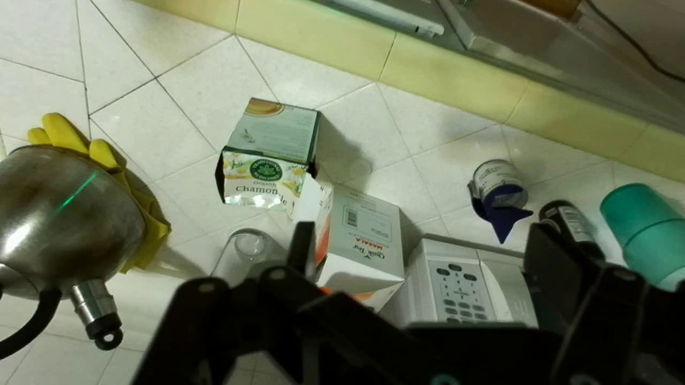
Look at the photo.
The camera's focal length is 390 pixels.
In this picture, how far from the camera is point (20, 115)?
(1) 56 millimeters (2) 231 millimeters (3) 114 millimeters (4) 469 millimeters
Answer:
(4)
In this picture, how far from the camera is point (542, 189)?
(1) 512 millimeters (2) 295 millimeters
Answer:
(1)
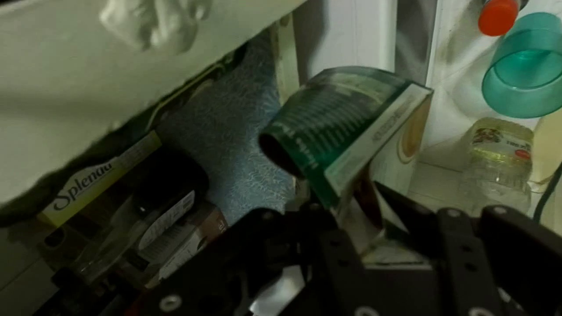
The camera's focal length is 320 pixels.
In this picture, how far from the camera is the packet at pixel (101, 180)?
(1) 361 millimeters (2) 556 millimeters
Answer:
(1)
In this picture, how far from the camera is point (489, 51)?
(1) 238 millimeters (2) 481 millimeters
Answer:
(2)
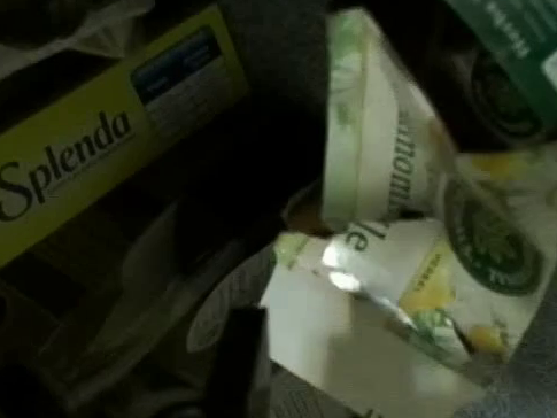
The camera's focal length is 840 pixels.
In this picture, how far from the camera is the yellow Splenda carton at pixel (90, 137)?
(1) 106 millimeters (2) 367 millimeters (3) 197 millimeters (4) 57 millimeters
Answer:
(2)
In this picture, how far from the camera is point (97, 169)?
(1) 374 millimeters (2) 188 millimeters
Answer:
(1)
